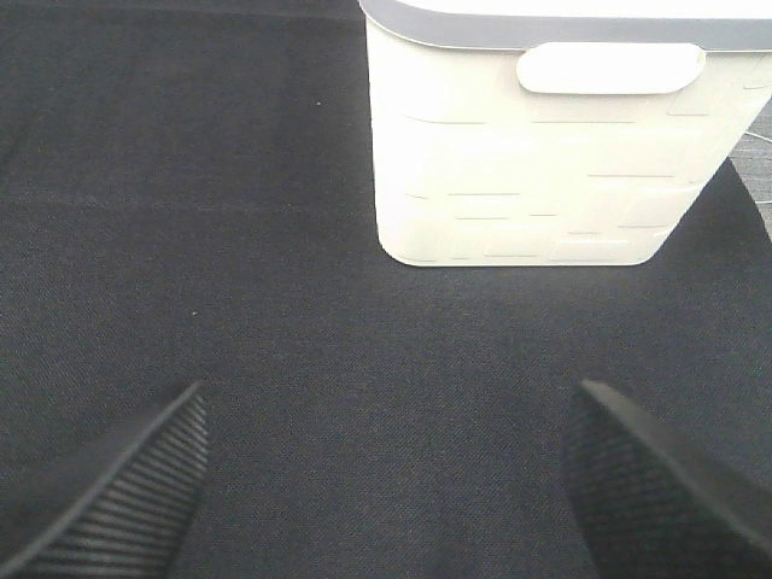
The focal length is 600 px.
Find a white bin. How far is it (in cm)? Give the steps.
Pixel: (550, 132)
Endpoints: (373, 132), (742, 132)
Size in the image = 742 - 373 = 369 px
True size ~ 20.8 cm
Depth = focal length * true size / size in the image = 600 * 20.8 / 369 = 33.8 cm
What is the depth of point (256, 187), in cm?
50.3
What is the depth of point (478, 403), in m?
0.391
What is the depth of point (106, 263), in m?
0.449
